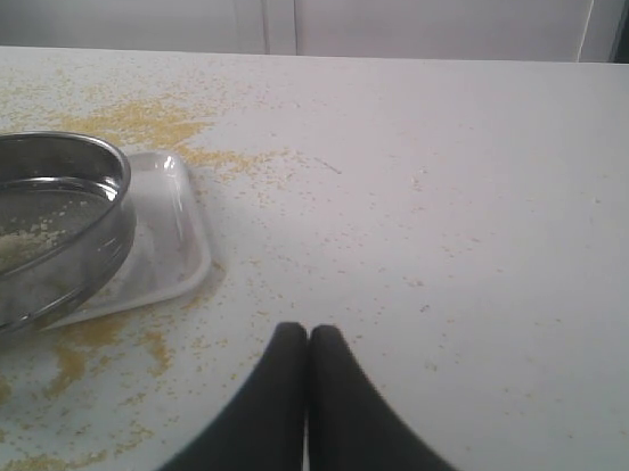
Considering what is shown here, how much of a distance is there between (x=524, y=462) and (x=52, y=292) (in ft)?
0.868

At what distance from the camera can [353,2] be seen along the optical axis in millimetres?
1008

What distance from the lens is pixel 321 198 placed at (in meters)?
0.453

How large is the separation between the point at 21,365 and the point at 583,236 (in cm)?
37.6

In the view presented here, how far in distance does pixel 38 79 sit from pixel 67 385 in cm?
47.7

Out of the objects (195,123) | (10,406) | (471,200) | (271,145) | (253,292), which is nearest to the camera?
(10,406)

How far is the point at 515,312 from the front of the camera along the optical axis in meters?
0.349

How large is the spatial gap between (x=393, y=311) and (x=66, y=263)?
0.196 m

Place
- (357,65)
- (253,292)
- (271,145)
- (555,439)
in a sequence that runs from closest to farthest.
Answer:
(555,439) → (253,292) → (271,145) → (357,65)

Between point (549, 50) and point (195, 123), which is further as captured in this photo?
point (549, 50)

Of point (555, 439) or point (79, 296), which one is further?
point (79, 296)

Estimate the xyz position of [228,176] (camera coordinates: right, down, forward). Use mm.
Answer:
(-75, -51, 484)

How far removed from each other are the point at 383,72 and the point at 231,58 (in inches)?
7.56

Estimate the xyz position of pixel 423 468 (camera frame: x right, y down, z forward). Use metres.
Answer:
(0.013, 0.028, 0.070)

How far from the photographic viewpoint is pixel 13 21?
3.454 ft

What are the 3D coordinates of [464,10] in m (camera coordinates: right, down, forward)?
(0.270, -0.406, 1.009)

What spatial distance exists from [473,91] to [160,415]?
465 mm

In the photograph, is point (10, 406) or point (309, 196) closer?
point (10, 406)

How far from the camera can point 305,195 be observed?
458 mm

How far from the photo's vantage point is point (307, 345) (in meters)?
0.106

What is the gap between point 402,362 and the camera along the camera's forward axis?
12.71 inches

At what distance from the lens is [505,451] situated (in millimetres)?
280

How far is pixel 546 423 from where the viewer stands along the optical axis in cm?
29.1
